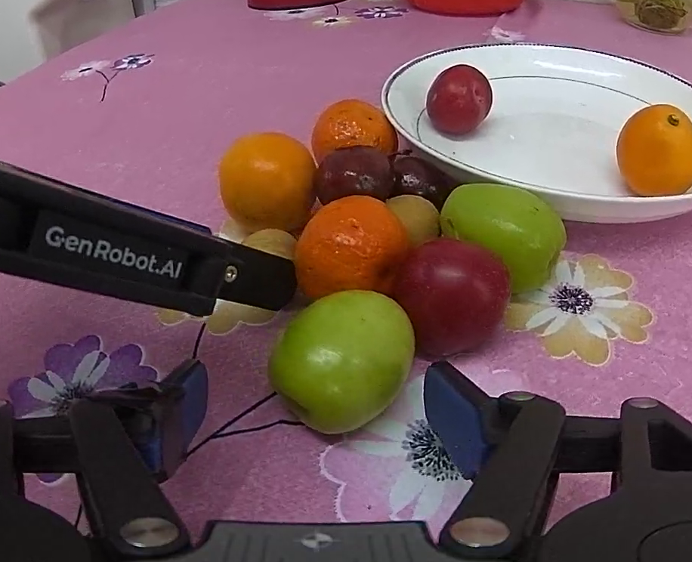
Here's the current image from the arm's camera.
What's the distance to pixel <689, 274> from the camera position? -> About 20.8cm.
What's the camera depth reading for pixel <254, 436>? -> About 16.9cm.
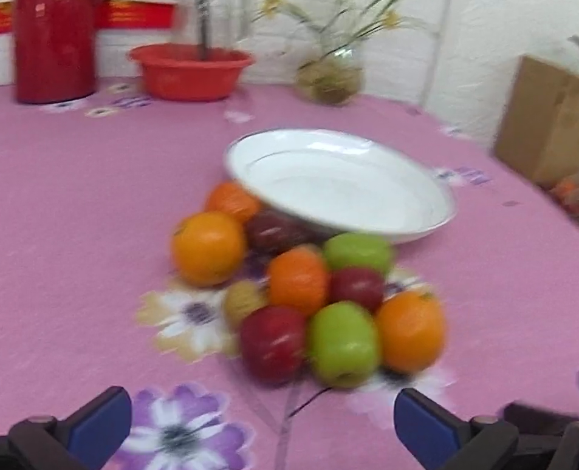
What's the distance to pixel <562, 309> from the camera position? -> About 33.0cm.
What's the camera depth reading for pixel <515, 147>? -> About 86.8cm.
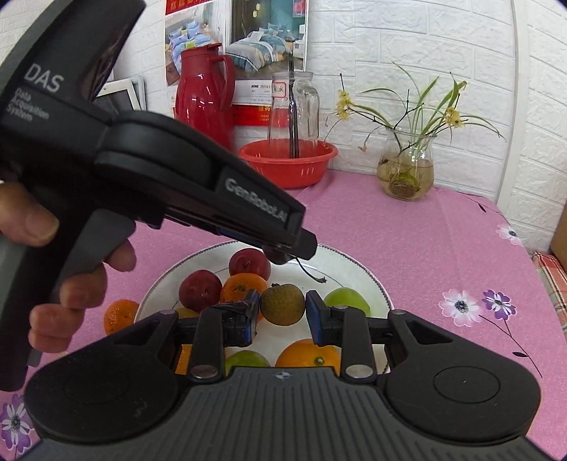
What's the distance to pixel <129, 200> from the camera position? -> About 7.8cm.
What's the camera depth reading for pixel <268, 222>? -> About 9.6cm.
